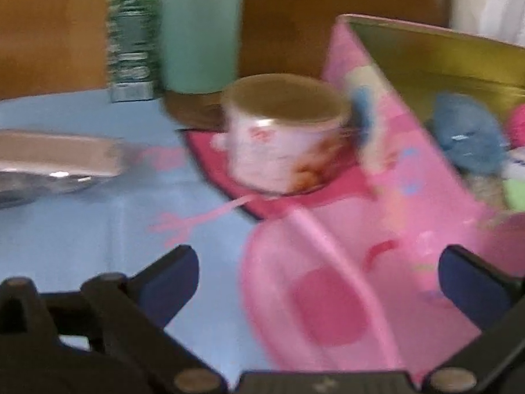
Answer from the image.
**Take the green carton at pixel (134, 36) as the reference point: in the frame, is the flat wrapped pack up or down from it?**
down

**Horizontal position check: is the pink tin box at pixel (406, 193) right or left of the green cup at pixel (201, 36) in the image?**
right

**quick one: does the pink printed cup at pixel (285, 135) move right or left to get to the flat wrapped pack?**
left

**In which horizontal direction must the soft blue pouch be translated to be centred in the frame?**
left

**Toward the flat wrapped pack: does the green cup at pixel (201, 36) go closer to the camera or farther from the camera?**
closer

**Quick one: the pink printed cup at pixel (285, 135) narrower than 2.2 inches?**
nope

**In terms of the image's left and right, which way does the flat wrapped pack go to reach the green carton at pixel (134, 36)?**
right

